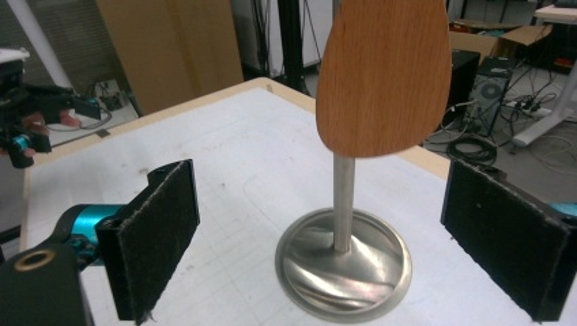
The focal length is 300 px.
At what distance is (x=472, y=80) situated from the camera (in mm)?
1679

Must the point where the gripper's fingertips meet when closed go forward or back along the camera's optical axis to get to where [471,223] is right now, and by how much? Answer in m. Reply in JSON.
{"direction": "back", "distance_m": 0.031}

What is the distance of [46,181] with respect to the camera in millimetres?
514

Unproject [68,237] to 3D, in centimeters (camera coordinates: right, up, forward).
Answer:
(-5.0, -1.7, 6.6)

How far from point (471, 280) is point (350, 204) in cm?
14.9

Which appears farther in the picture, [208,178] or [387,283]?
[208,178]

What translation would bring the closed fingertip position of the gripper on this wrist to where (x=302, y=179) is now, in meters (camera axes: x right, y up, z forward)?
(0.013, -0.020, 0.335)

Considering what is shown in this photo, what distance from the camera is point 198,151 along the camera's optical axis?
0.541 meters

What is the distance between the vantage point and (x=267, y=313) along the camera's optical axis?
0.944ft

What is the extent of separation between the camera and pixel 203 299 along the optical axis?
12.03 inches

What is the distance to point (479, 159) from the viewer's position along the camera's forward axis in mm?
1461

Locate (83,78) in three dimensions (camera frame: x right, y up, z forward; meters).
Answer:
(-1.596, 0.661, 2.291)

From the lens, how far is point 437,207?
14.81 inches

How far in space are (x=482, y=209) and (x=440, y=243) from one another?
0.959 feet

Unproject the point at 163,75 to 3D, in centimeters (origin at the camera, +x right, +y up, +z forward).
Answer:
(-80.3, 56.5, 190.6)

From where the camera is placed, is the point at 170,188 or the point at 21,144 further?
the point at 21,144

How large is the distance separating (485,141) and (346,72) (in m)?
1.721

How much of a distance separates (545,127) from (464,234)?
6.265 ft

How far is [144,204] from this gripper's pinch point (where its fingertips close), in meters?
0.061

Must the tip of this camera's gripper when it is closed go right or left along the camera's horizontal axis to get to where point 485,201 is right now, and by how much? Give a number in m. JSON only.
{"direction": "right", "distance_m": 0.042}

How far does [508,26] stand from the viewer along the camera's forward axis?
225.6 centimetres

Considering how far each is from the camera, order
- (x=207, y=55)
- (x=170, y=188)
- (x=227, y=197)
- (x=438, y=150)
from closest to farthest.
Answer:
(x=170, y=188), (x=227, y=197), (x=438, y=150), (x=207, y=55)

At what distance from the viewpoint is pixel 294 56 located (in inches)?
60.08

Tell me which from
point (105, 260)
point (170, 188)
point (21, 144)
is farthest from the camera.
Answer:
point (21, 144)

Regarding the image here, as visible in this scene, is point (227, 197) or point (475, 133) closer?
point (227, 197)

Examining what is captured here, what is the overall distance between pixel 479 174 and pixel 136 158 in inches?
22.56

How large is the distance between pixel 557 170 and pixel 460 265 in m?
1.513
